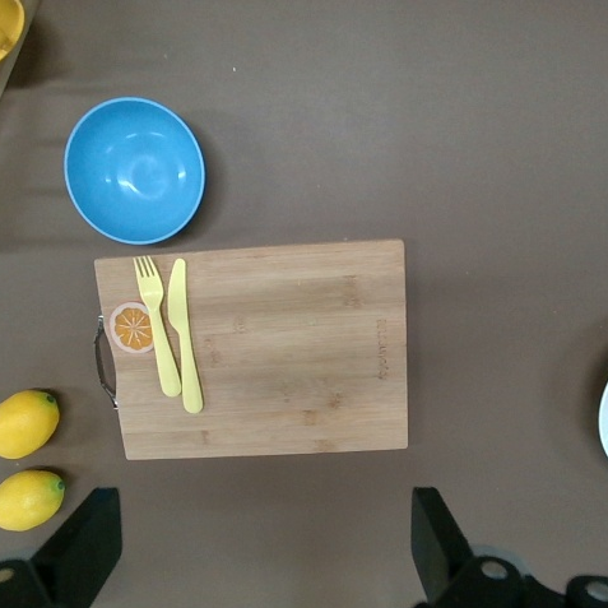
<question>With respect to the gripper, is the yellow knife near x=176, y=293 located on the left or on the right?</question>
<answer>Left.</answer>
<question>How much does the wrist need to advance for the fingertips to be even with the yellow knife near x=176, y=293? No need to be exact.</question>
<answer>15 inches.</answer>
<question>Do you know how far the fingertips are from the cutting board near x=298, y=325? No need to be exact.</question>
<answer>15 inches.</answer>
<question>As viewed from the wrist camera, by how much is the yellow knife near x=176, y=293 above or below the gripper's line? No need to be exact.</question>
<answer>2 inches up.</answer>
